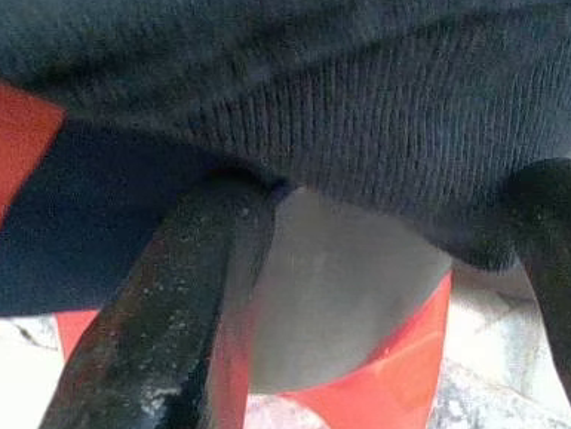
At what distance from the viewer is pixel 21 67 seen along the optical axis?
0.218ft

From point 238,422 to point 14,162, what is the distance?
0.179 ft

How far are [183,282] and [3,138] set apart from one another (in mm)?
42

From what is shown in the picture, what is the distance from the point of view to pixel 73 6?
0.06 meters

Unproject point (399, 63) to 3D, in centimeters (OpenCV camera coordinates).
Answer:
(1.5, -2.0, 7.9)

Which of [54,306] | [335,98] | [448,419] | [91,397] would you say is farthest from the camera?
[448,419]

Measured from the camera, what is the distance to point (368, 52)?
76 mm

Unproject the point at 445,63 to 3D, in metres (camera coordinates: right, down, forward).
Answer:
(0.022, -0.021, 0.082)

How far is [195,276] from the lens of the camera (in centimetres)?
6.5

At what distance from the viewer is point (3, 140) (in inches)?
3.46

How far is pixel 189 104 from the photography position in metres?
0.07

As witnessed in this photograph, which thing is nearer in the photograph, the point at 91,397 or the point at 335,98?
the point at 91,397

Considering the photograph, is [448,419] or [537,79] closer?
[537,79]

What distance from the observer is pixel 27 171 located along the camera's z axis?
3.76 inches

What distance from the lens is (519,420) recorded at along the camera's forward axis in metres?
0.79

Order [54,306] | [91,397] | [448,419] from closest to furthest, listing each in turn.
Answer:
1. [91,397]
2. [54,306]
3. [448,419]

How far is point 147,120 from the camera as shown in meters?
0.07

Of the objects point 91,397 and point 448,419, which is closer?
point 91,397

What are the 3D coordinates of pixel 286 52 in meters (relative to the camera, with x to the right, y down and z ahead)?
(0.000, -0.019, 0.072)

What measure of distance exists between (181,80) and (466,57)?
40 mm

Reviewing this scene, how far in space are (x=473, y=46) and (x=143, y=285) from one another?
0.06 metres

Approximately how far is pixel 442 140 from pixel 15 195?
0.07 metres

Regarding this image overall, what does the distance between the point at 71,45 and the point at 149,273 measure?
26 millimetres
